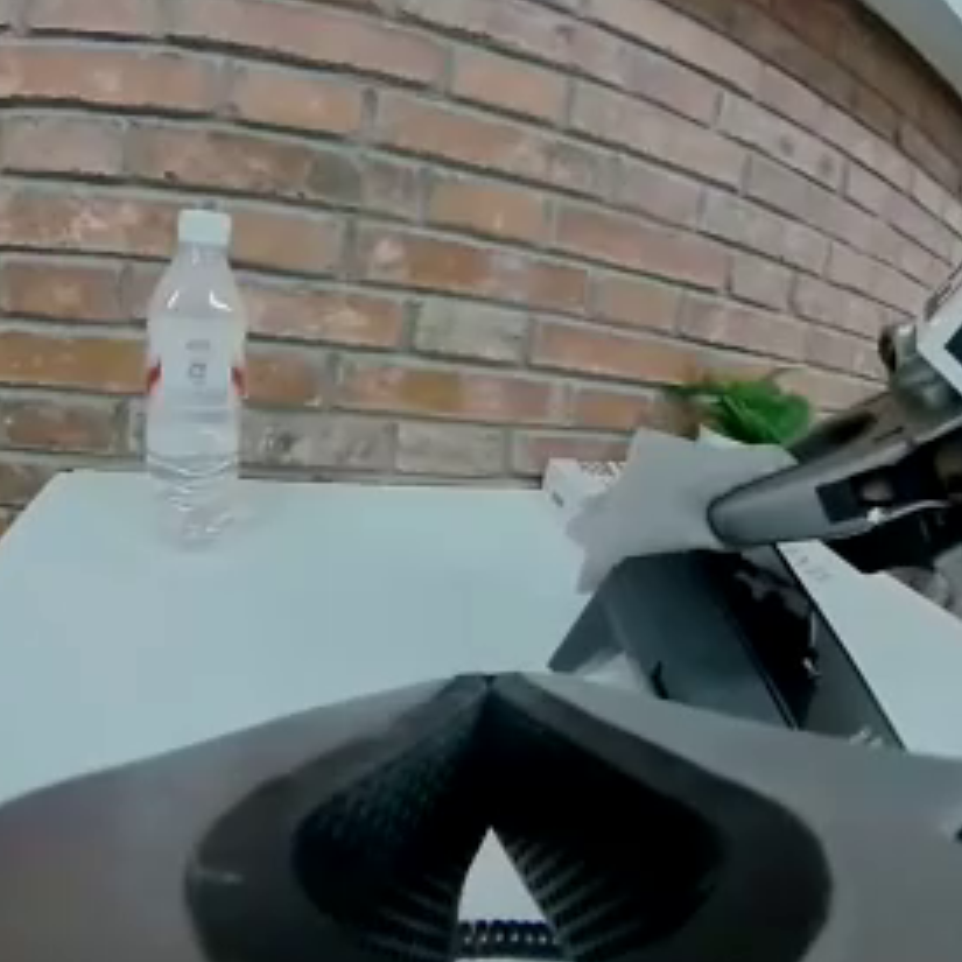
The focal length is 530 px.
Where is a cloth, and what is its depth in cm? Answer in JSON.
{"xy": [648, 512], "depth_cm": 27.5}
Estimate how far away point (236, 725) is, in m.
0.218
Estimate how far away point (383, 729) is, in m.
0.083
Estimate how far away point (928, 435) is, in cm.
16.8
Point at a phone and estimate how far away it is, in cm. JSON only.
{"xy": [739, 617], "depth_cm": 23.0}
